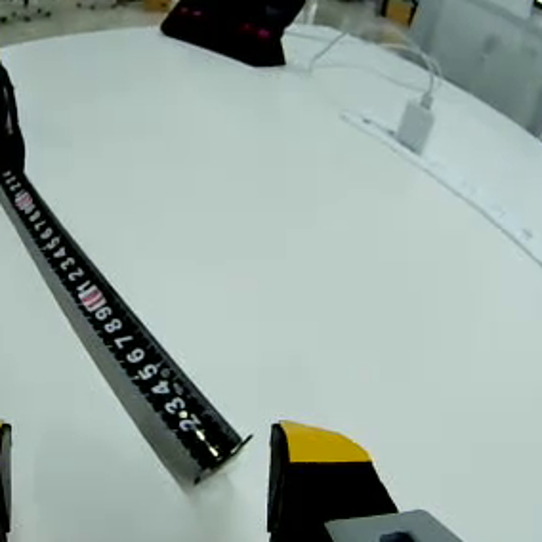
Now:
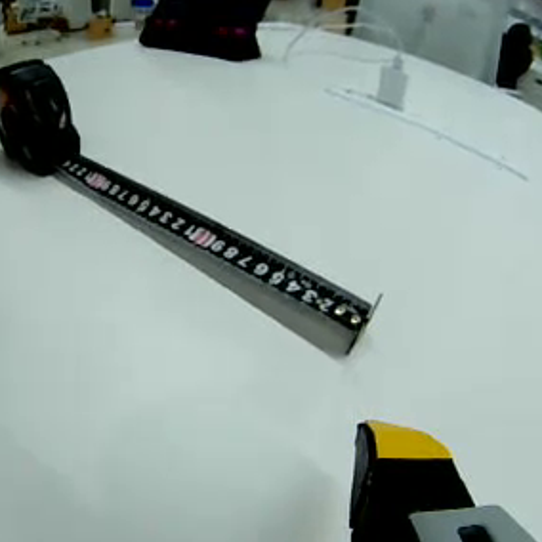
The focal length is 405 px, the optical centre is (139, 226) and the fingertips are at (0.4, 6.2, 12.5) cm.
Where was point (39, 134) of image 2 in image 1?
out of view
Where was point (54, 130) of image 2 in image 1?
[1, 135]
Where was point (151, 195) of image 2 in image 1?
[62, 234]
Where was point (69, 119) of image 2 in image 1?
[16, 126]
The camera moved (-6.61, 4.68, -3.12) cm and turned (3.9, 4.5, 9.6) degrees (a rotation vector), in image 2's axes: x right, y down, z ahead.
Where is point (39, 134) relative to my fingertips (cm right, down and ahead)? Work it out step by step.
Match in image 1: out of view, so can't triangulate
Estimated depth ≈ 29.7 cm
Right of the camera ≈ -7.6 cm
Down from the camera ≈ -7.0 cm
From the fingertips = (right, down, depth) - fingertips = (-7.6, -7.0, 29.7) - (0.4, 6.2, 12.5) = (-8.0, -13.2, 17.2) cm
Would the fingertips close on that exact spot? no
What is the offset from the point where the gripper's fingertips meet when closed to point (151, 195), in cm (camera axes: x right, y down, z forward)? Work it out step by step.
Match in image 1: (62, 234)
Lens distortion: small
Without the rotation = (62, 234) rotated by (-3.9, -4.5, -9.6) degrees = (33, 278)
Disparity in x = 33 - 151 = -118 px
Pixels from centre = 33 - 139 = -106 px
Depth = (focal length × move right - pixels from centre × move ahead) / disparity = (405 × (-6.61) - (-106) × (-3.12)) / (-118) = (-2677.05 - 330.72) / (-118) = -3007.77 / (-118) = 25.5 cm
Right of the camera = (x - centre x) × depth / focal length = (151 - 139) × 25.5 / 405 = 0.8 cm
Down from the camera = (y - centre y) × depth / focal length = (195 - 226) × 25.5 / 405 = -2.0 cm
From the fingertips = (right, down, depth) - fingertips = (0.8, -2.0, 25.5) - (0.4, 6.2, 12.5) = (0.4, -8.2, 13.0) cm
Would the fingertips close on that exact spot? no
